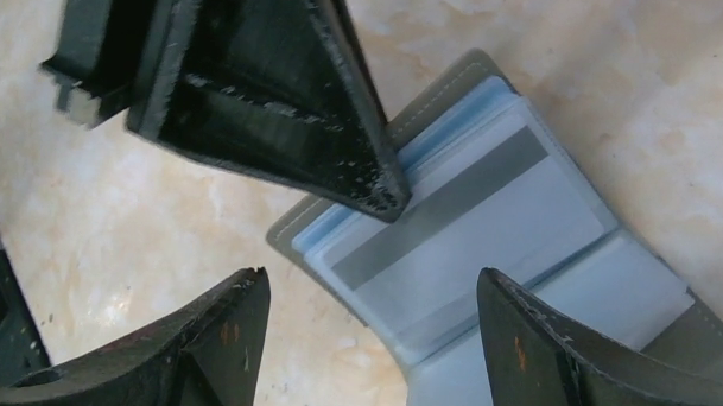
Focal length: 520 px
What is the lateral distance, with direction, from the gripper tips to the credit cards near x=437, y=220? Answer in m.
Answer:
right by 0.023
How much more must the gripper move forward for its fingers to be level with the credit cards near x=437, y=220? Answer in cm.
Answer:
3.1
